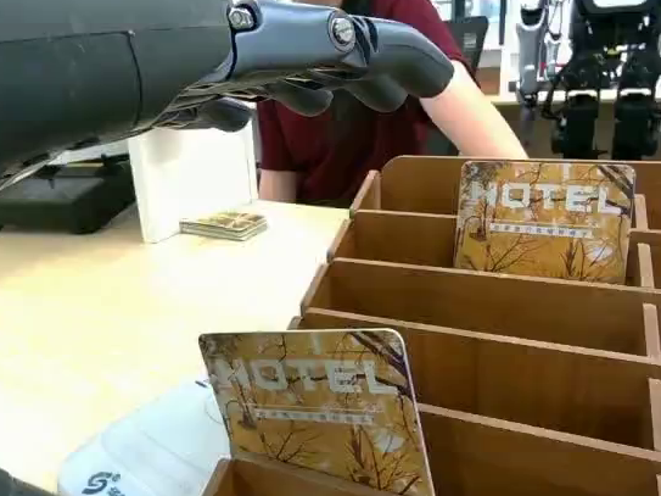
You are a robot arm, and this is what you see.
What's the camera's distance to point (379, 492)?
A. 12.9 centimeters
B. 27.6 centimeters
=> A. 12.9 centimeters
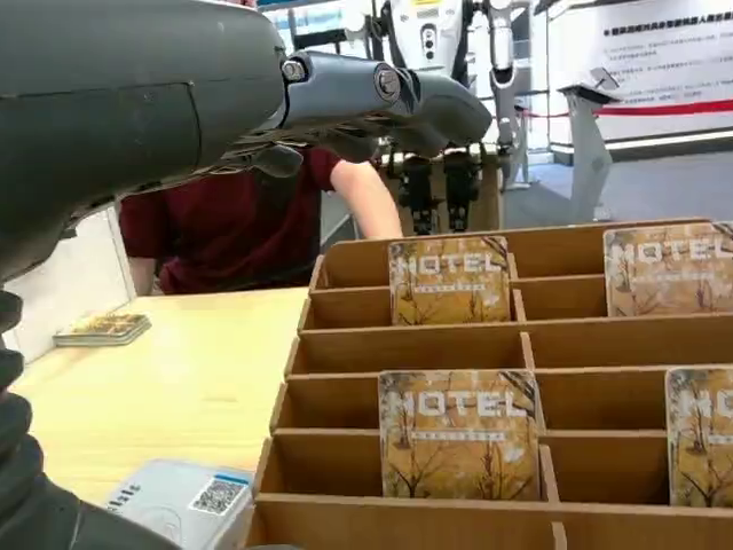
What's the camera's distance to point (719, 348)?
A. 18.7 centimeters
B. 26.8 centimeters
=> A. 18.7 centimeters
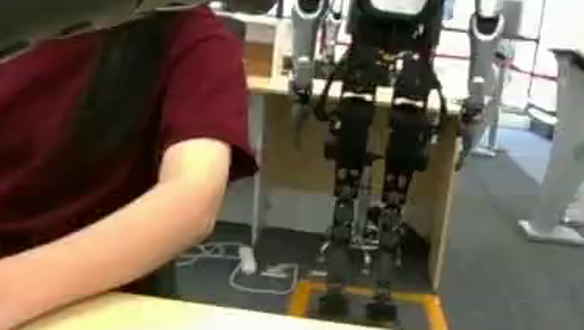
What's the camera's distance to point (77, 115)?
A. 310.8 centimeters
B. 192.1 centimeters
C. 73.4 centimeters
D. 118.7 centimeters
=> C. 73.4 centimeters
